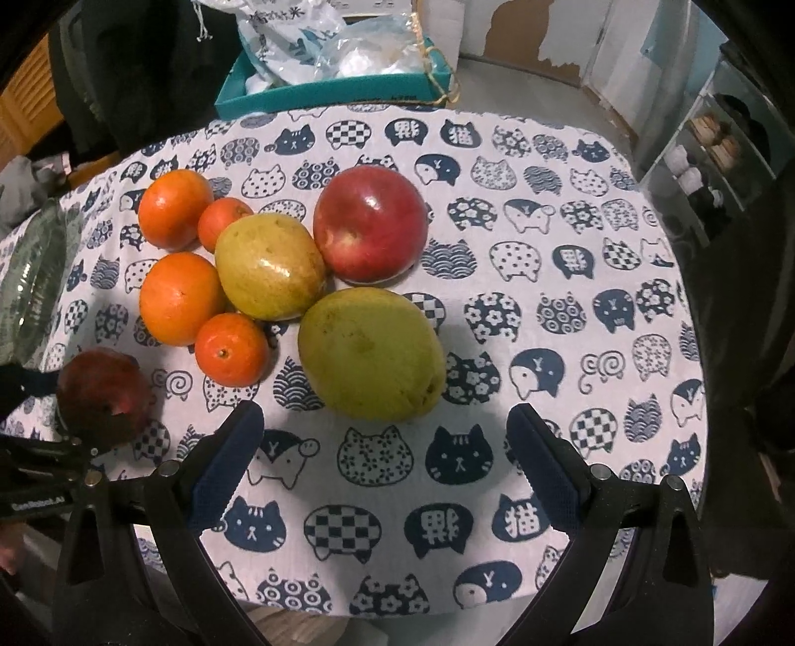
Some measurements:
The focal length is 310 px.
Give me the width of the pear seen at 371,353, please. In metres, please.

0.065 metres.

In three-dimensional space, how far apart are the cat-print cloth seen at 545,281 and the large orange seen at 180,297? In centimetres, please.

24.6 centimetres.

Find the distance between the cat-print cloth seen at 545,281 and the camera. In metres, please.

0.206 metres.

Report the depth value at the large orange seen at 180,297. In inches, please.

5.9 inches.

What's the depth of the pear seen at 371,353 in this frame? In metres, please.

0.128 metres.

